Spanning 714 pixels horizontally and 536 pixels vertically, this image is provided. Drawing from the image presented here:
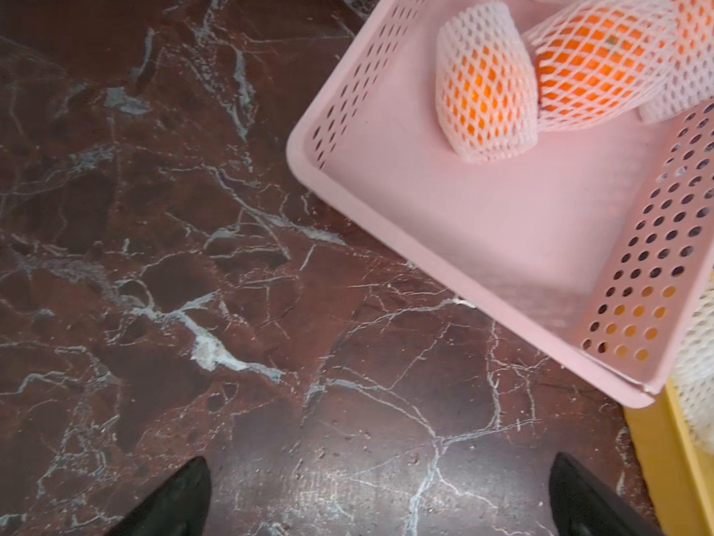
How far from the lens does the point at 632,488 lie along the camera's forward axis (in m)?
0.267

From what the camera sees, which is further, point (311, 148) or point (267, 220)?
point (267, 220)

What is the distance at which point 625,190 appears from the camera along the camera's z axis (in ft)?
0.941

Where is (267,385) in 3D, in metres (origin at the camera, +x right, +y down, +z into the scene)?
(-0.064, 0.081, 0.255)

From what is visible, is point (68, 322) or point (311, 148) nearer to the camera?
point (311, 148)

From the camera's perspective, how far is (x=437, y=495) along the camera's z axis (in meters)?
0.256

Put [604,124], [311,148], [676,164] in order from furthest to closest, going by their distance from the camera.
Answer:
[604,124] → [676,164] → [311,148]

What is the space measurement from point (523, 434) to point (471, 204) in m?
0.179

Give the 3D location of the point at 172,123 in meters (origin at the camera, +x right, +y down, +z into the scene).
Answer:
(-0.136, -0.101, 0.267)

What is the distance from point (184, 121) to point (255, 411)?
0.684ft

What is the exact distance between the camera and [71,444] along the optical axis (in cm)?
24.3

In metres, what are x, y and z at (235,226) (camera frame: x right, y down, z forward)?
(-0.090, -0.029, 0.264)

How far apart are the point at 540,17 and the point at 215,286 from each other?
346 millimetres

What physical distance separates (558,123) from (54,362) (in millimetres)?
404

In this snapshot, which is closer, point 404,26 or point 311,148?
point 311,148

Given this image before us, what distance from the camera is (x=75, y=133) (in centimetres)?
26.2

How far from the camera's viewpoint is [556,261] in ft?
0.907

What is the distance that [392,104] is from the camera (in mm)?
278

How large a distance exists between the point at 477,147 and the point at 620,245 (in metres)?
0.149

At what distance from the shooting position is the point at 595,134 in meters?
0.289

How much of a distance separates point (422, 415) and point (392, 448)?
3.2 cm

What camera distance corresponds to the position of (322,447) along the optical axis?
25.4 centimetres

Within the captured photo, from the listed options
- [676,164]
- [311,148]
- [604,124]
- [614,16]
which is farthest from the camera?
[604,124]
